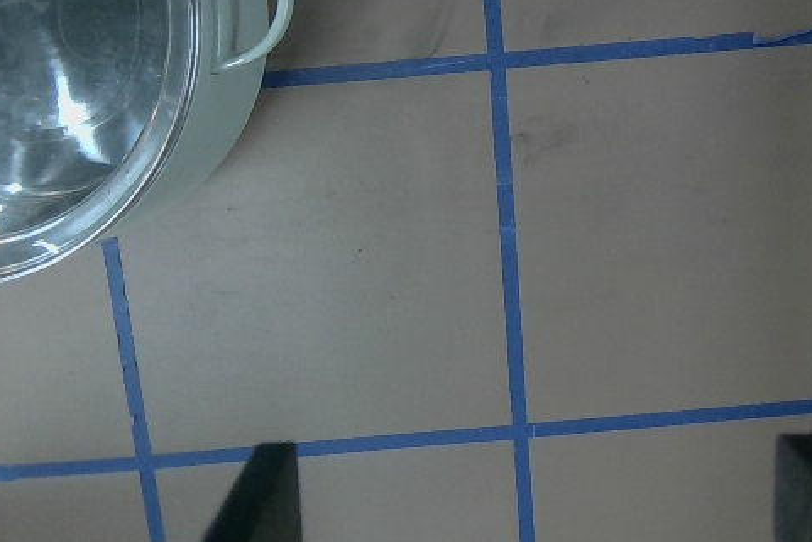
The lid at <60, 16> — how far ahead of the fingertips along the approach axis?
Roughly 262 mm ahead of the tips.
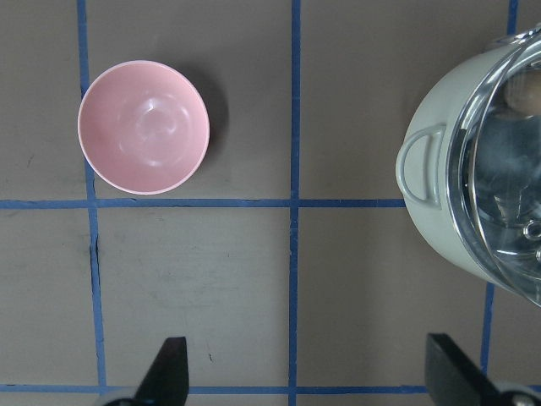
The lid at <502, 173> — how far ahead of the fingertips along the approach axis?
Roughly 263 mm ahead of the tips.
